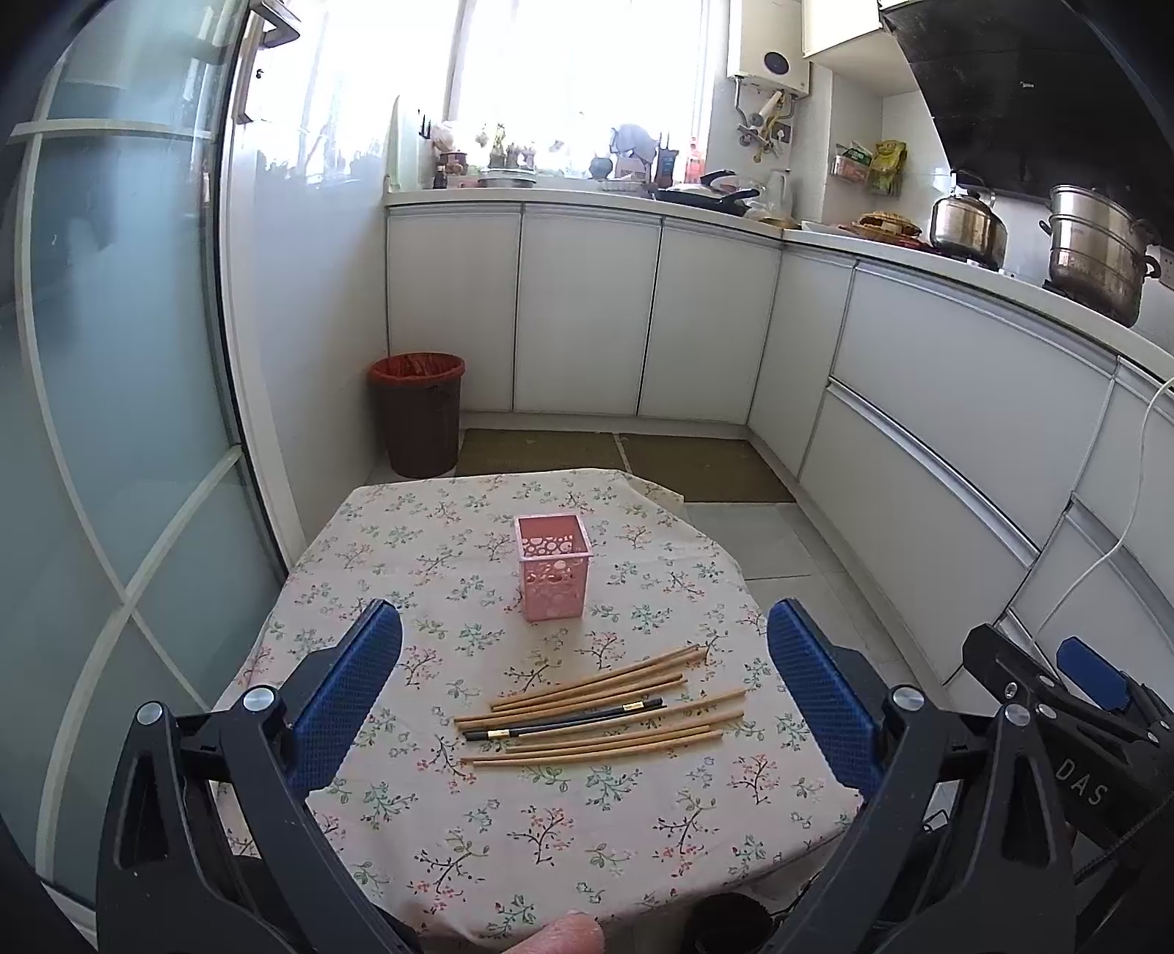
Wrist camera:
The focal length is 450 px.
Query: Not the length, the width: how wide is the pink perforated holder at pixel (552, 541), in centimeters?
Result: 7.3 centimeters.
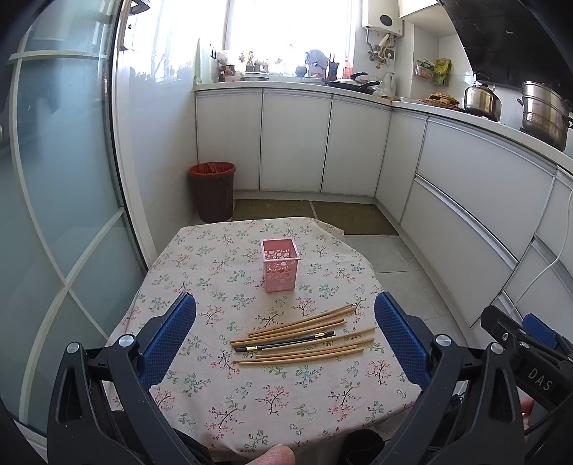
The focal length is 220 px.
Query: Not the length, the width: how wide is the pink perforated basket at pixel (283, 273), in centimeters?
Result: 7.2 centimeters.
